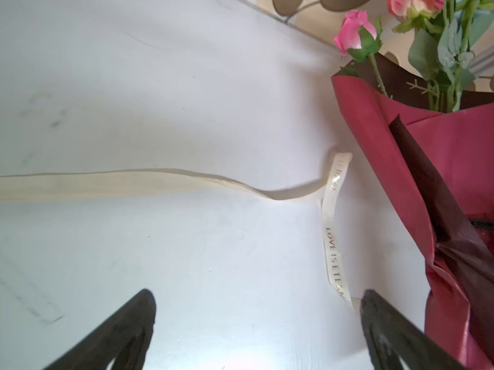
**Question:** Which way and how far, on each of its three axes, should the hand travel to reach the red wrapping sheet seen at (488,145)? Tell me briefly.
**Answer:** Shift 11.0 inches right, 0.6 inches up and 6.9 inches forward.

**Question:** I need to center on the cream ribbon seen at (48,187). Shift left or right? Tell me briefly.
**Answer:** Left for the cream ribbon seen at (48,187).

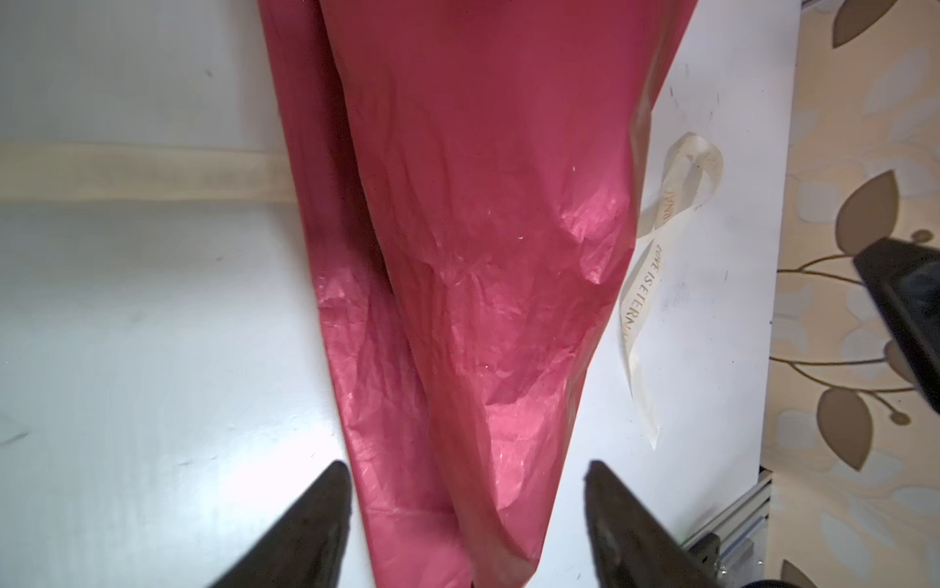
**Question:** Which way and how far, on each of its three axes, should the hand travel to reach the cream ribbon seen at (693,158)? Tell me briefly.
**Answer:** Shift 9.8 inches right, 2.0 inches up and 12.5 inches forward.

